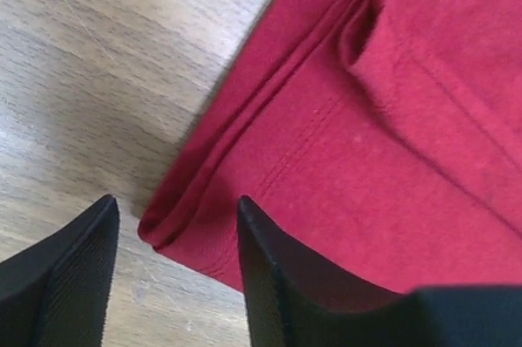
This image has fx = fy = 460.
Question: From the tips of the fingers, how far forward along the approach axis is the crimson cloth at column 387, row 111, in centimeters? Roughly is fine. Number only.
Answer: 3

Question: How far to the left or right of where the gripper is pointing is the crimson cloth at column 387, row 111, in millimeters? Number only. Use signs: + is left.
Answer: -75

